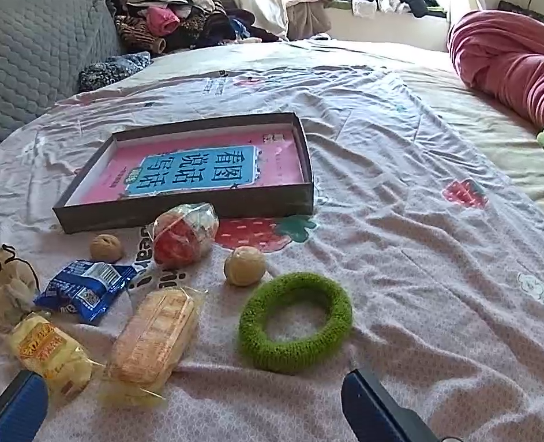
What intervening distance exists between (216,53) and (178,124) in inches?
40.77

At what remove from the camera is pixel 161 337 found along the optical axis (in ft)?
0.640

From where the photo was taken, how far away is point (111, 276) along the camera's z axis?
27.0 centimetres

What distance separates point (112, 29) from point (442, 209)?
1.731 meters

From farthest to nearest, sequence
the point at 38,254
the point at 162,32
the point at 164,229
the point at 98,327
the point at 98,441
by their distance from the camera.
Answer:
the point at 162,32 > the point at 38,254 > the point at 164,229 > the point at 98,327 > the point at 98,441

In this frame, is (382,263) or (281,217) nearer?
(382,263)

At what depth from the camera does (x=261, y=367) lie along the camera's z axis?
200mm

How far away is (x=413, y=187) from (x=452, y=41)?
69.6cm

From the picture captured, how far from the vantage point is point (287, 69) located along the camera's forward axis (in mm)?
894

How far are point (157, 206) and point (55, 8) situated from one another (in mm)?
1288

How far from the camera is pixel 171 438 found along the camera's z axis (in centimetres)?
16.1

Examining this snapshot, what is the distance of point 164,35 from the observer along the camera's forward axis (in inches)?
62.96

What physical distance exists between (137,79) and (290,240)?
1083 mm

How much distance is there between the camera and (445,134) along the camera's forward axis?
0.512 meters

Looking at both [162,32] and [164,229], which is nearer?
[164,229]

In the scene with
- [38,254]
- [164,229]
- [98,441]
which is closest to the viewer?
[98,441]

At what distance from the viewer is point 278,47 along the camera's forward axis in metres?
1.384

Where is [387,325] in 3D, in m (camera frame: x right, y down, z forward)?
(0.081, 0.067, 0.226)

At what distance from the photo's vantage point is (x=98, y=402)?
17.8 cm

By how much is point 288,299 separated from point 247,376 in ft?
0.209

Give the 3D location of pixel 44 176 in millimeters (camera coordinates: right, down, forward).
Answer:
(-369, -85, 498)

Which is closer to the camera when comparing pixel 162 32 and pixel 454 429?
pixel 454 429

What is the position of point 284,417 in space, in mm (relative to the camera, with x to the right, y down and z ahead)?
(11, 107, 176)
